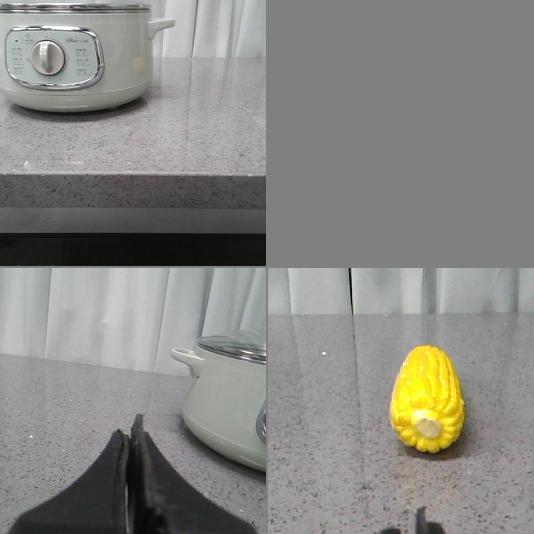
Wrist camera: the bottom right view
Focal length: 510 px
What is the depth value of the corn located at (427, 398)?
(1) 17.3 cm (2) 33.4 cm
(2)
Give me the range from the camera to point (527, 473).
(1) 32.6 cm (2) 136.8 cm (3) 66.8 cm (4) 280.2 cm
(1)
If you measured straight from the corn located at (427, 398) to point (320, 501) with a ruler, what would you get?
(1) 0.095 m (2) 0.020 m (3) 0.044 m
(1)
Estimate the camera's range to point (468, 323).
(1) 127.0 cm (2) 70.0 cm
(2)
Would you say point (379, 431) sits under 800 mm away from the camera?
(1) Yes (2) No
(1)
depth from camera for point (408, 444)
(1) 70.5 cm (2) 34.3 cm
(2)
